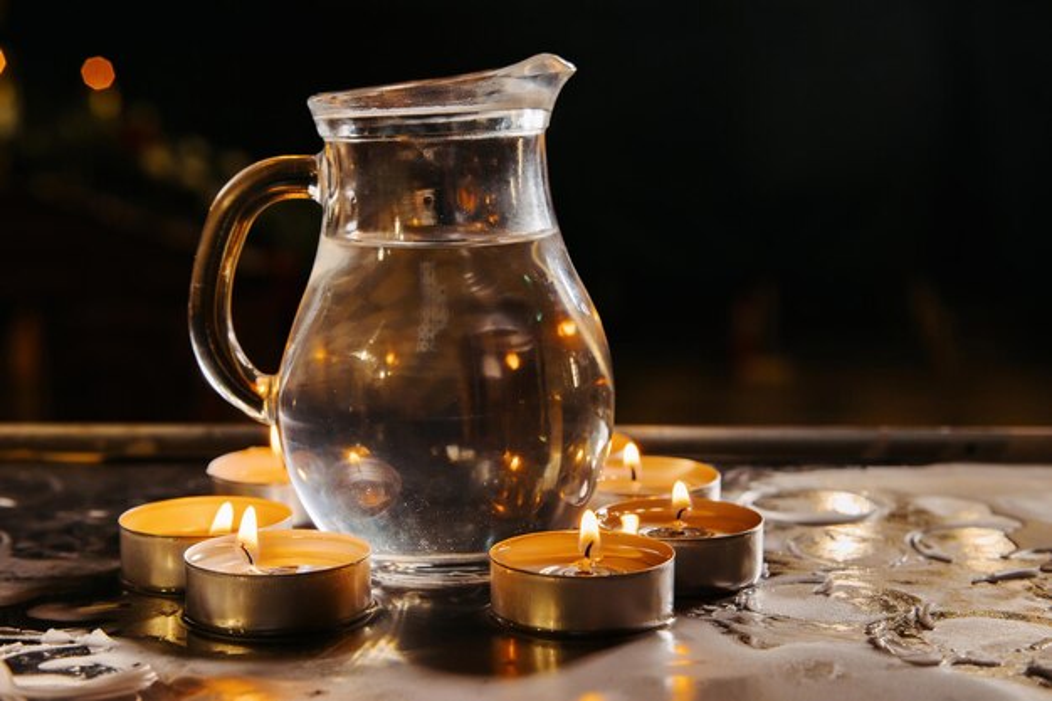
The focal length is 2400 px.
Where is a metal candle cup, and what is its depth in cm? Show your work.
Location: (278, 584)
Edges: (187, 592), (368, 577)
Size in pixels = sqrt((368 - 187)^2 + (592 - 577)^2) = 182 px
Actual size ≈ 3.8 cm
Depth = focal length * actual size / size in pixels = 2400 * 3.8 / 182 = 50.1 cm
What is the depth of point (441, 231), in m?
0.543
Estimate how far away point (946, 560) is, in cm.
56.5
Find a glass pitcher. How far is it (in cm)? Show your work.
Location: (422, 326)
Edges: (402, 84), (447, 584)
Size in pixels = sqrt((447 - 402)^2 + (584 - 84)^2) = 502 px
Actual size ≈ 11.3 cm
Depth = focal length * actual size / size in pixels = 2400 * 11.3 / 502 = 54.0 cm
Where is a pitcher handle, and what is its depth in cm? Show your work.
Location: (224, 268)
Edges: (220, 392), (257, 163)
Size in pixels = sqrt((257 - 220)^2 + (392 - 163)^2) = 232 px
Actual size ≈ 5.5 cm
Depth = focal length * actual size / size in pixels = 2400 * 5.5 / 232 = 56.9 cm
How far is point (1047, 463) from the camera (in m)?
0.678
